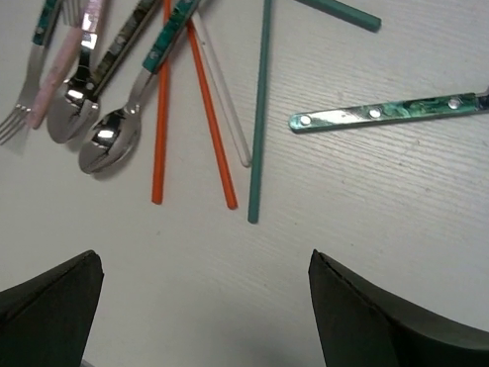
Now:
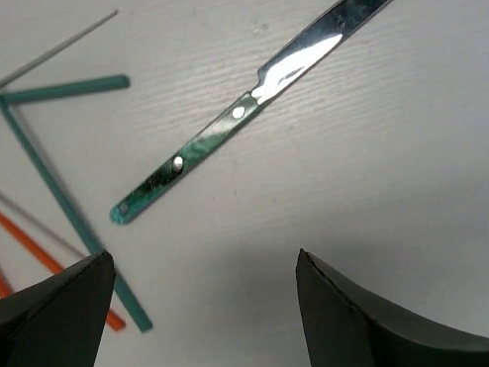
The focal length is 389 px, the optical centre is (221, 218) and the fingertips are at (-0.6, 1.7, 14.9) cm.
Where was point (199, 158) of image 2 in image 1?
[394, 120]
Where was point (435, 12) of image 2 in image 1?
out of view
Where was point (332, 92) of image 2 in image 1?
out of view
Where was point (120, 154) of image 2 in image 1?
[330, 78]
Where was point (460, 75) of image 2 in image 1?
out of view
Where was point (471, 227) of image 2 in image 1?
out of view
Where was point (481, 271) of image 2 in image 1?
out of view
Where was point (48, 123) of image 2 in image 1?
[289, 20]
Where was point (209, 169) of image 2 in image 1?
[394, 133]
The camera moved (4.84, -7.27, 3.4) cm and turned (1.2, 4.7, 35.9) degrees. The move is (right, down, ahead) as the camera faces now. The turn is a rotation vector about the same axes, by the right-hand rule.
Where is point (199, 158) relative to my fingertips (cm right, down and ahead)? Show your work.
Match in image 1: (394, 120)
Lens distortion: small
Without the rotation = (394, 120) rotated by (-1.2, -4.7, -35.9) degrees = (274, 60)
Shift in y = 60 - 158 = -98 px
Pixels from centre = 60 - 218 = -158 px
Depth = (focal length * move down - pixels from centre * move ahead) / shift = (389 * (-7.27) - (-158) * 3.4) / (-98) = (-2828.03 - (-537.2)) / (-98) = -2290.83 / (-98) = 23.4 cm
Right of the camera = (x - centre x) * depth / focal length = (199 - 221) * 23.4 / 389 = -1.3 cm
Down from the camera = (y - centre y) * depth / focal length = (158 - 218) * 23.4 / 389 = -3.6 cm
From the fingertips = (right, down, depth) - fingertips = (-1.3, -3.6, 23.4) - (-0.6, 1.7, 14.9) = (-0.7, -5.3, 8.5) cm
If I closed now, would that point be between the fingertips? no
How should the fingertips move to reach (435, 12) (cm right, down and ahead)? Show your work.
Match in image 1: out of view, so can't triangulate
Depth by eye: about 19.5 cm
Right of the camera: about 10.9 cm
Down from the camera: about -10.5 cm
From the fingertips = (right, down, depth) - fingertips = (10.9, -10.5, 19.5) - (-0.6, 1.7, 14.9) = (11.5, -12.2, 4.6) cm
If I closed now, would that point be between the fingertips? no
